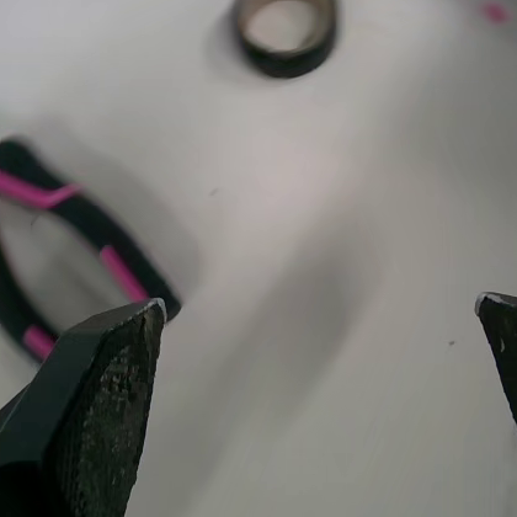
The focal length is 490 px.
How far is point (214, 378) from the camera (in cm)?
14.5
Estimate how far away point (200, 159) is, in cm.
16.3
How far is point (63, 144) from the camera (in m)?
0.17
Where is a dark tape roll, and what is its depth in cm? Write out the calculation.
Location: (281, 67)
Edges: (234, 24), (336, 24)
Size in the image = 336 - 234 = 102 px
Real size ~ 3.7 cm
Distance from the camera = focal length * real size / size in the image = 490 * 3.7 / 102 = 17.8 cm
